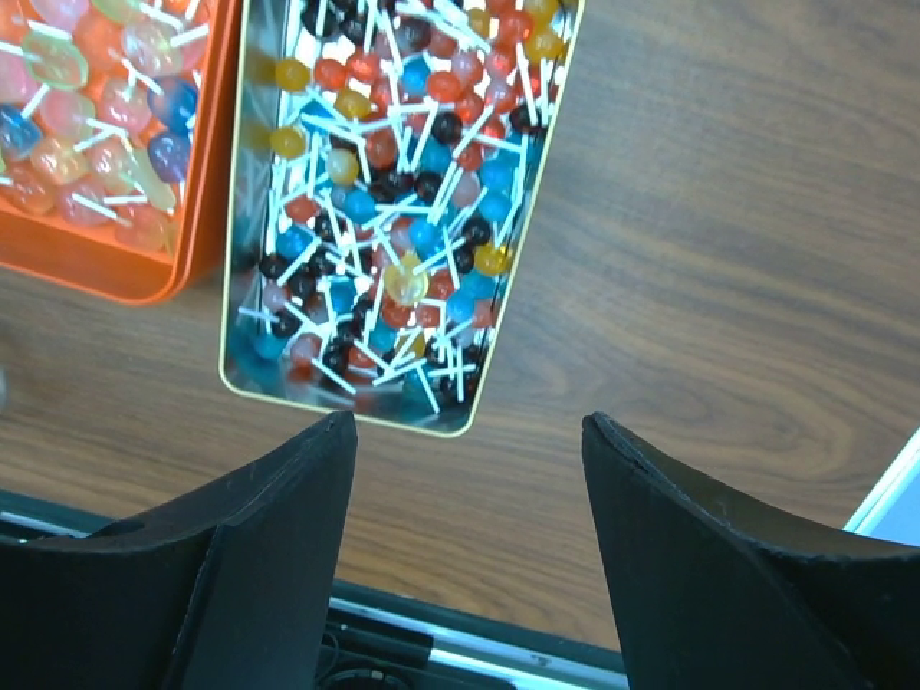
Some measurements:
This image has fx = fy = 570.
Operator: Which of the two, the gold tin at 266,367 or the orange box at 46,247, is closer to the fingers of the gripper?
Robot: The gold tin is closer.
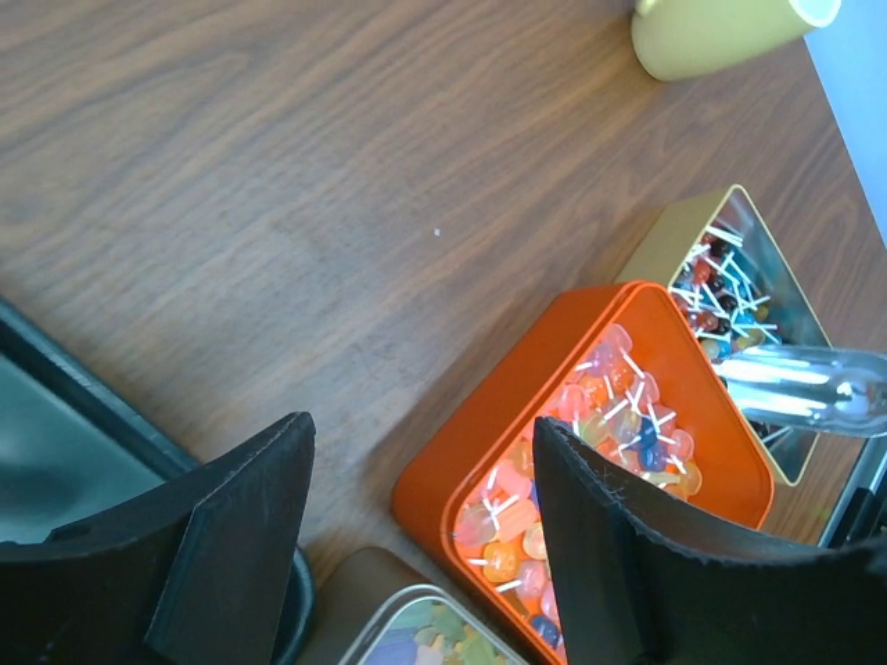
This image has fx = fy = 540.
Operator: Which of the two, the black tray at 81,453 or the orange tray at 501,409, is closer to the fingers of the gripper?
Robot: The orange tray is closer.
